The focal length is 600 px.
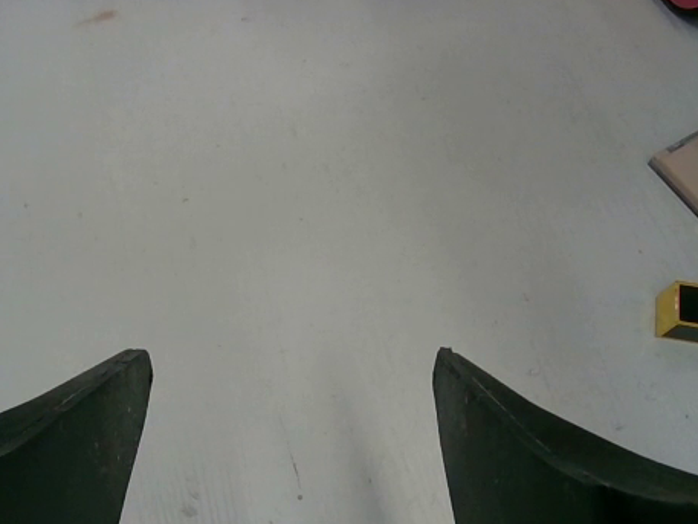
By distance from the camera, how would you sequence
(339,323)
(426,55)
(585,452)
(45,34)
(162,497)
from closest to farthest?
1. (585,452)
2. (162,497)
3. (339,323)
4. (426,55)
5. (45,34)

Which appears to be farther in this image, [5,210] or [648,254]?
[5,210]

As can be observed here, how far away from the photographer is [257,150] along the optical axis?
0.37 meters

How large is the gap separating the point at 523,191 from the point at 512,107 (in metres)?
0.06

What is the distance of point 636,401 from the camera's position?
0.30 m

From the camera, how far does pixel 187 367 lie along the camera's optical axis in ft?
1.03

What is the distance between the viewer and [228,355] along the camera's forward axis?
31.6 cm

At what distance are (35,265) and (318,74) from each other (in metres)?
0.21

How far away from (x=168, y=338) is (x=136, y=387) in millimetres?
191

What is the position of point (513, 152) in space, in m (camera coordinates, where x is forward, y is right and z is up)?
(0.361, 0.096, 0.064)

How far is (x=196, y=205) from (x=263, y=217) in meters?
0.04

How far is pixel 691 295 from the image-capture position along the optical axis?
296 mm

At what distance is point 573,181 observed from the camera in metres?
0.35

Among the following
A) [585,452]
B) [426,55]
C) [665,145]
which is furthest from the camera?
[426,55]

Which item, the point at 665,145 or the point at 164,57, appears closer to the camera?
the point at 665,145

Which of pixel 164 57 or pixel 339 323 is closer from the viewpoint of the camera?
pixel 339 323

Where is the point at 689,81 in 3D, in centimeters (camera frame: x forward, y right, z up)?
(37.5, 20.4, 10.8)

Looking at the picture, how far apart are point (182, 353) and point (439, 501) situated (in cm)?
15.2

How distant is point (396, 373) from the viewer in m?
0.31

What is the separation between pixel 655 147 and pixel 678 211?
0.04 meters

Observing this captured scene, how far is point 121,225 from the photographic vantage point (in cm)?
35.3

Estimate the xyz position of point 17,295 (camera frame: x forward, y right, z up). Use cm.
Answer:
(33.7, -19.4, -1.9)

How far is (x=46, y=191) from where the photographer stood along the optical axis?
367 millimetres
